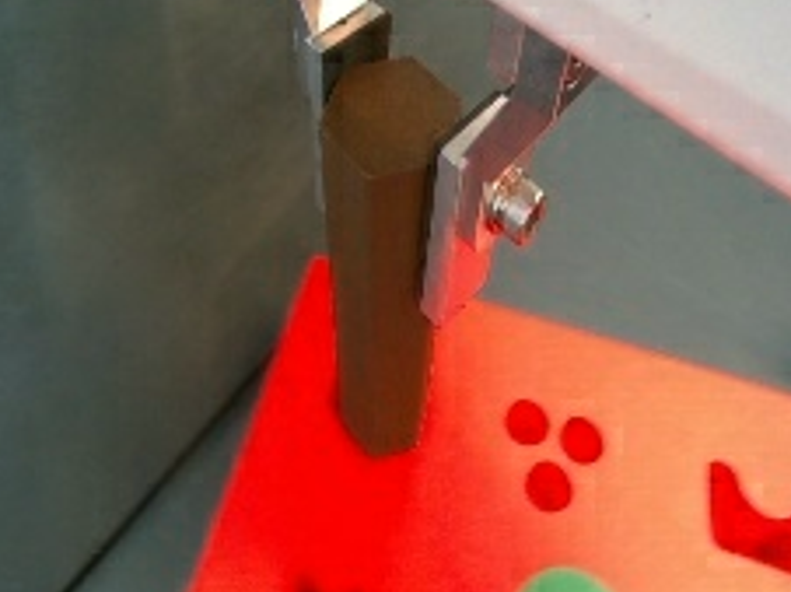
the screw at pixel (516, 204) width (cm): 1.2
